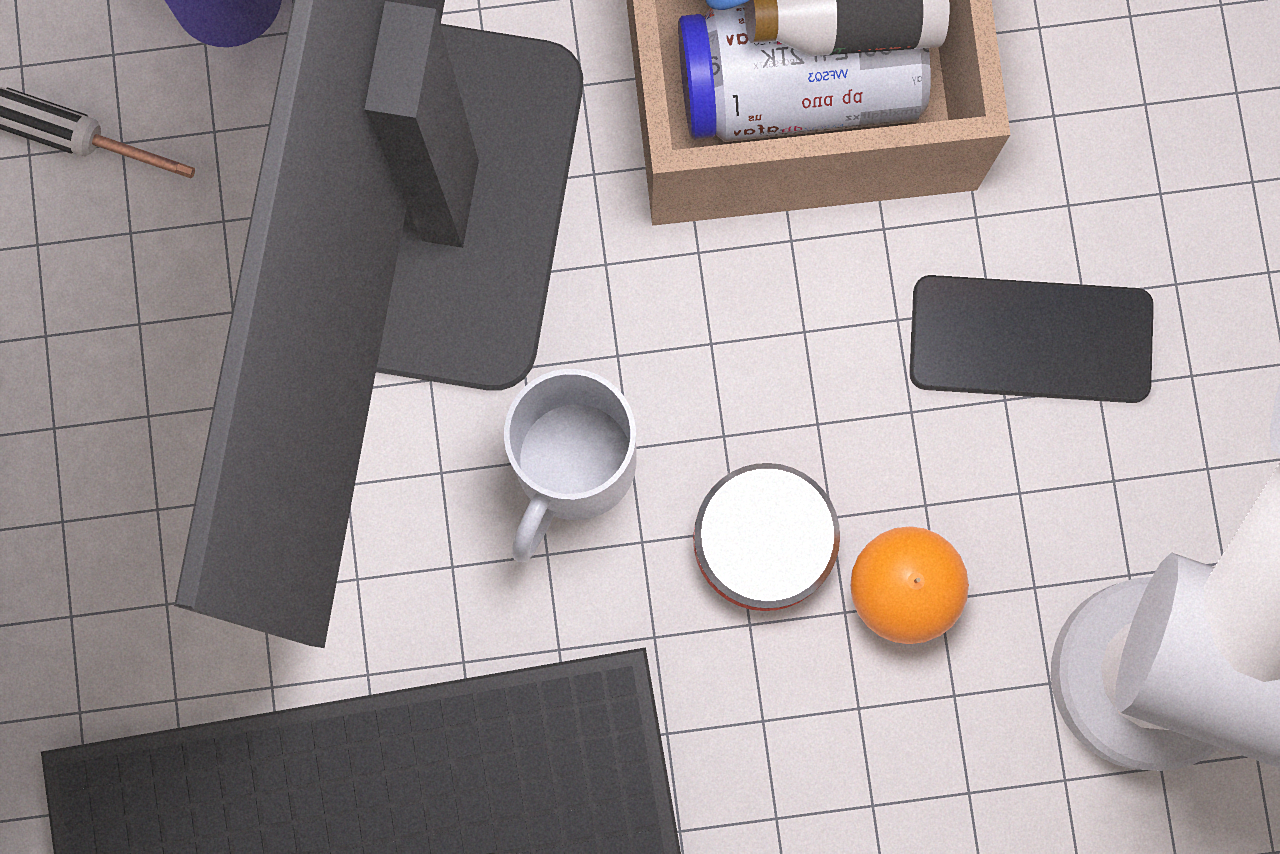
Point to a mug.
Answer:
[568,450]

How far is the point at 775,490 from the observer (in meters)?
1.237

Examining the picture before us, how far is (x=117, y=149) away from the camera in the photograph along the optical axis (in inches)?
50.71

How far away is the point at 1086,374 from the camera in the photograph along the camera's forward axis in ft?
4.181

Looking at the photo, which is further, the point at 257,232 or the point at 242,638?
the point at 242,638

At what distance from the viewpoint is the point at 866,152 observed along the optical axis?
118.4 cm

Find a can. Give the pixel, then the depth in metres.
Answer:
(766,536), 1.233 metres

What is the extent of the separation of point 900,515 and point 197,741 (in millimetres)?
434

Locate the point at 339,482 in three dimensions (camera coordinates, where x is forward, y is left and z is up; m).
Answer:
(1.133, 0.160, -0.030)

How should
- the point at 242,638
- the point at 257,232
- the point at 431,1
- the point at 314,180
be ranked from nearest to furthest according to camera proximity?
the point at 257,232 < the point at 314,180 < the point at 431,1 < the point at 242,638

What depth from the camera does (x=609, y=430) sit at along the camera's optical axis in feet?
4.180

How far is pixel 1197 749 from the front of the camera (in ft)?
3.986

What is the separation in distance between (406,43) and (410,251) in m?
0.274

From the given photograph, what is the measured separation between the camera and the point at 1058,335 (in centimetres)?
127.8

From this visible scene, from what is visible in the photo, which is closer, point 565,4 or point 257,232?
point 257,232

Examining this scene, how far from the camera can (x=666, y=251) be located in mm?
1294

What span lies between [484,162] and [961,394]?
1.055 ft

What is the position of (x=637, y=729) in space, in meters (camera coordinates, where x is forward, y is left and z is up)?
(1.238, 0.001, -0.176)

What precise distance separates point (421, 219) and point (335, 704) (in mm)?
287
